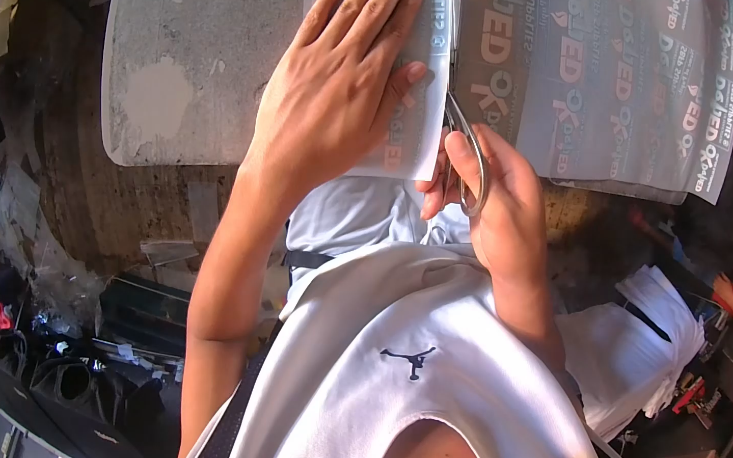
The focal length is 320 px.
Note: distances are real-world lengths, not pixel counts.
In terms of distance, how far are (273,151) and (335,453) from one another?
0.716 ft

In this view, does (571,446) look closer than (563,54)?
Yes

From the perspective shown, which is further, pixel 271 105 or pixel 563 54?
pixel 563 54

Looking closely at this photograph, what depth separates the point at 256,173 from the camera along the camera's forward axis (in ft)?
0.711

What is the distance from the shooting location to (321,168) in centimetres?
22.0

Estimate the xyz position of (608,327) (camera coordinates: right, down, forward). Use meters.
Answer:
(0.739, 0.314, 0.725)

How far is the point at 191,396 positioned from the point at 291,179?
0.797 ft

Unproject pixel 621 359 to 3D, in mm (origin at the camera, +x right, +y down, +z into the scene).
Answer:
(694, 372, 600)

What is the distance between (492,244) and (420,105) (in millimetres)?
121

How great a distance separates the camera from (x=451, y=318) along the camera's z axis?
1.124 ft

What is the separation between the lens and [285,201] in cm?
22.5

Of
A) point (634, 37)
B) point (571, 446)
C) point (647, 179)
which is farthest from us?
point (647, 179)

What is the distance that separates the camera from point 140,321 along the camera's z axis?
0.968 metres

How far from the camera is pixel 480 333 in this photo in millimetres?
309

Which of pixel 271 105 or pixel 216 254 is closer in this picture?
pixel 271 105

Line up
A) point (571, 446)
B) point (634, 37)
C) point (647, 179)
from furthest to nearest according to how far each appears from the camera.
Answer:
point (647, 179) > point (634, 37) > point (571, 446)

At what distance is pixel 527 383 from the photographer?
0.237 meters

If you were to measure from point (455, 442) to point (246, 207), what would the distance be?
23.6cm

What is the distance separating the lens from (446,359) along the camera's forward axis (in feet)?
0.890

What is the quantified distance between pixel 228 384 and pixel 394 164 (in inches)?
10.53

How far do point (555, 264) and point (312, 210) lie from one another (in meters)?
1.376

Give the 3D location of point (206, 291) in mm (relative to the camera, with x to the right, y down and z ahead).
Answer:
(-162, 63, 285)

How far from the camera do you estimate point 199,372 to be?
0.900ft
